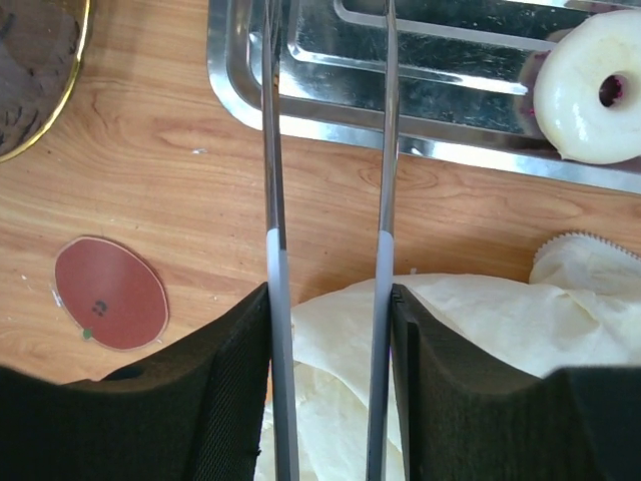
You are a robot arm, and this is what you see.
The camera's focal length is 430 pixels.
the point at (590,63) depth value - 18.5 cm.
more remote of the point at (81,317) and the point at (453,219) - The point at (81,317).
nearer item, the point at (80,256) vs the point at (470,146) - The point at (470,146).
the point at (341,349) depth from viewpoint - 20.6 cm.
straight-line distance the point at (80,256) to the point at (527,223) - 29.3 cm.
